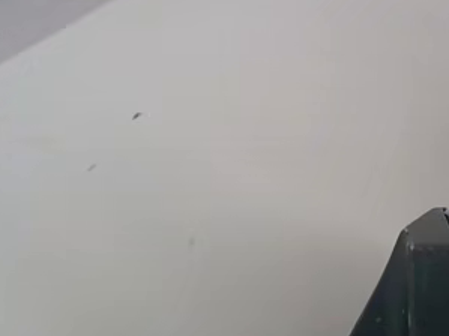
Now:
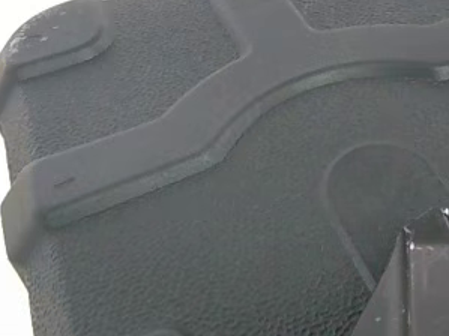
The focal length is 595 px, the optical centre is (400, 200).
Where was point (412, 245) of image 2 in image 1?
moved
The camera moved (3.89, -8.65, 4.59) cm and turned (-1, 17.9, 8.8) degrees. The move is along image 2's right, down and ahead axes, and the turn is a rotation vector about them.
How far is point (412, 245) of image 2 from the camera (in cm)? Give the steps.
In image 1: it moved, so can't triangulate
Depth ≈ 8.2 cm
